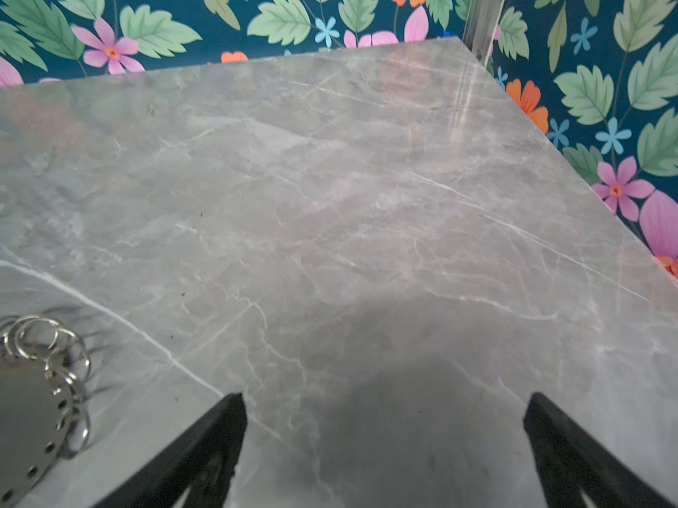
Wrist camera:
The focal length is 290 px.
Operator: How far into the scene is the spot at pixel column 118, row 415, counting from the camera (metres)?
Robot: 0.169 metres or so.
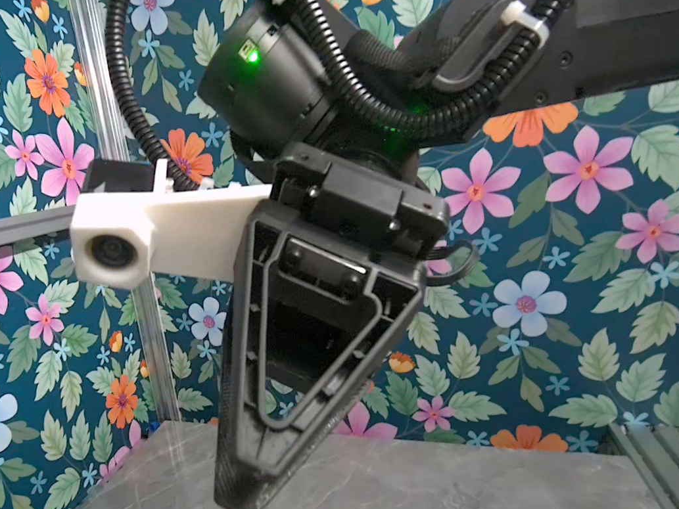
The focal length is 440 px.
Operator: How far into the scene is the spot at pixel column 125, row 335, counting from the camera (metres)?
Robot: 0.736 metres or so.
